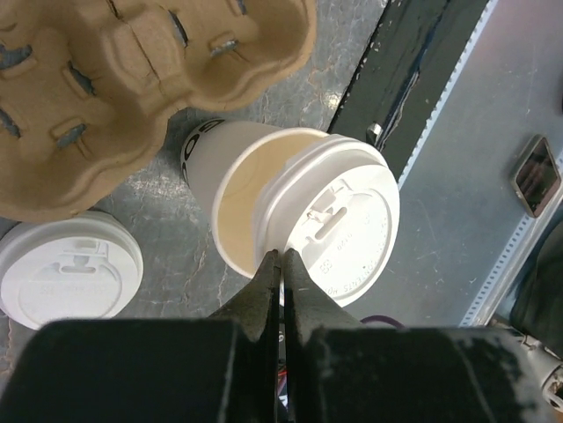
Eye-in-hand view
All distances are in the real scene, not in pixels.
A straight line from the spot at pixel <51, 248> to the spot at pixel <96, 142> would be 7.1 cm long.
From the look of it, the spot at pixel <101, 28> is 17.0 cm from the camera.
The estimated distance from the spot at pixel <97, 55> to the spot at pixel <398, 70> is 25.7 cm.
